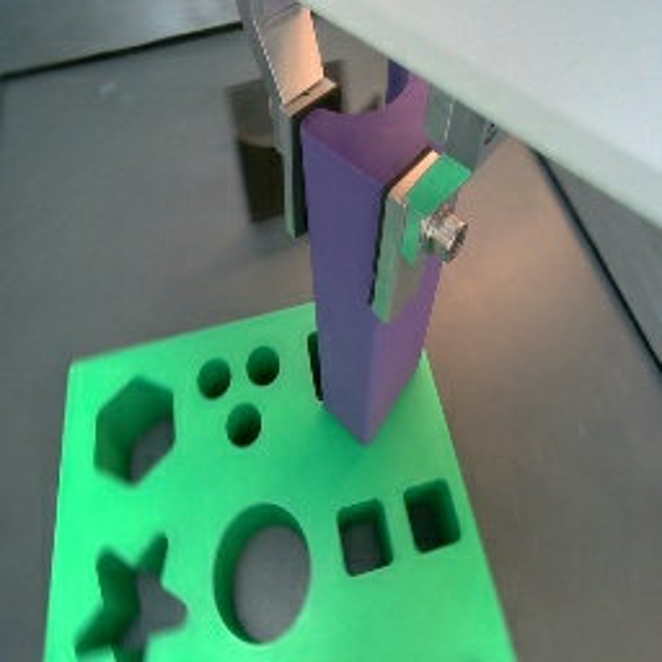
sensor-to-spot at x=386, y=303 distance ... 14 cm
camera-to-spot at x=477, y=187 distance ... 39 cm
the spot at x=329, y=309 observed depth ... 18 cm
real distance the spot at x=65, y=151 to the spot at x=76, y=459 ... 29 cm
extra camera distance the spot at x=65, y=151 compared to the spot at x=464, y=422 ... 11 cm
